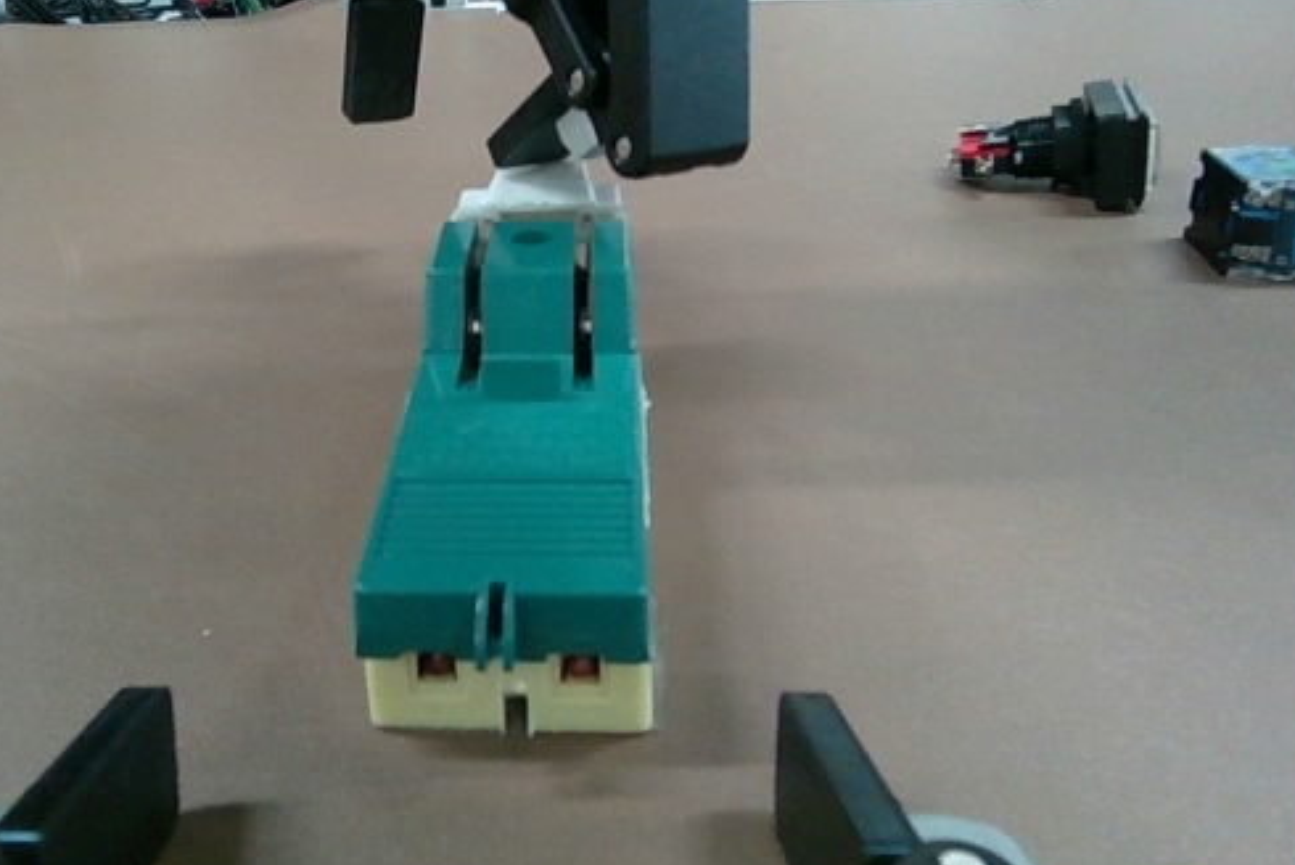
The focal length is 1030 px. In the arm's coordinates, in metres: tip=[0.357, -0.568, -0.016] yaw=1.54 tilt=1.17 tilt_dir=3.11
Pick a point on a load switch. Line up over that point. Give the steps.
Load switch: at (503, 509)
Going straight down, the gripper lands at: (475, 748)
Gap right in the image ≈ 0.006 m
Gap up in the image ≈ 0.015 m
Image right, in the arm's axes = (cos(yaw), sin(yaw)) = (cos(1.54), sin(1.54)) = (0.031, 1.000)
Image up, in the arm's axes = (-sin(yaw), cos(yaw)) = (-1.000, 0.031)
Move = gap right × image right + gap up × image up = 0.006 × (0.031, 1.000) + 0.015 × (-1.000, 0.031) = (-0.015, 0.006) m
New position = tip + move = (0.357, -0.568) + (-0.015, 0.006) = (0.342, -0.562) m
Length of the move = √((-0.015)² + 0.006²) = 0.016 m
Lined up to begin with (within 0.02 m)? 0.016 < 0.02, so yes
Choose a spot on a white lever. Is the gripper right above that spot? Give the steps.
White lever: at (537, 194)
Going straight down, the gripper lands at: (475, 748)
Gap right in the image ≈ 0.013 m
Gap up in the image ≈ 0.111 m
Image right, in the arm's axes = (cos(yaw), sin(yaw)) = (cos(1.54), sin(1.54)) = (0.031, 1.000)
Image up, in the arm's axes = (-sin(yaw), cos(yaw)) = (-1.000, 0.031)
Move = gap right × image right + gap up × image up = 0.013 × (0.031, 1.000) + 0.111 × (-1.000, 0.031) = (-0.111, 0.016) m
New position = tip + move = (0.357, -0.568) + (-0.111, 0.016) = (0.246, -0.552) m
Length of the move = √((-0.111)² + 0.016²) = 0.112 m
Lined up (within 0.02 m)? 0.112 ≥ 0.02, so no
